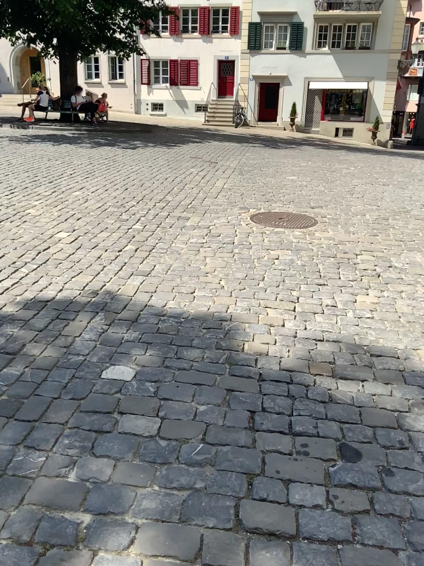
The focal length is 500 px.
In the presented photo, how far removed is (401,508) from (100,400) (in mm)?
1376

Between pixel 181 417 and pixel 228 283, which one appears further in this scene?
pixel 228 283

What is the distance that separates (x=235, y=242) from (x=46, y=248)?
1748 mm

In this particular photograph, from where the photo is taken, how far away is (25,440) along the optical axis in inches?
83.9

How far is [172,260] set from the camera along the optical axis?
169 inches

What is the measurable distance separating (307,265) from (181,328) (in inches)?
62.4

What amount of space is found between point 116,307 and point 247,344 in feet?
3.19

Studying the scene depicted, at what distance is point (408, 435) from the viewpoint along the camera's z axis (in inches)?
88.7

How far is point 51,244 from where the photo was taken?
4575 mm

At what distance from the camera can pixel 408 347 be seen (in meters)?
3.04

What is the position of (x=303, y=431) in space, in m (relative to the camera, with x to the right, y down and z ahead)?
(0.41, 0.66, 2.25)

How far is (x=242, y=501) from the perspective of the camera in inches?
73.1

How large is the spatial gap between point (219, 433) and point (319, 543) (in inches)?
25.3

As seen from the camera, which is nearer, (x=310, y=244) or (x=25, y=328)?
(x=25, y=328)

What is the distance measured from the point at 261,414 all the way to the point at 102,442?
2.41 ft

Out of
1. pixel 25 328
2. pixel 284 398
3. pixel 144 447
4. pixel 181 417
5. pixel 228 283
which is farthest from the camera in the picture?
pixel 228 283

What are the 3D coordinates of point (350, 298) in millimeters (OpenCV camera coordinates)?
(1015, 110, 3681)

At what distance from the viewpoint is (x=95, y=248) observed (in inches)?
177

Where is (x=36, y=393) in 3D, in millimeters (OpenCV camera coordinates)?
(-851, 538, 2429)

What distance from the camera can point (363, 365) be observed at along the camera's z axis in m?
2.80

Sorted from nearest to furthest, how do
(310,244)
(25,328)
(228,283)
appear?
(25,328), (228,283), (310,244)

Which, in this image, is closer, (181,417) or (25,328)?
(181,417)

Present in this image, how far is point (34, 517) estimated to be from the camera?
1.77m
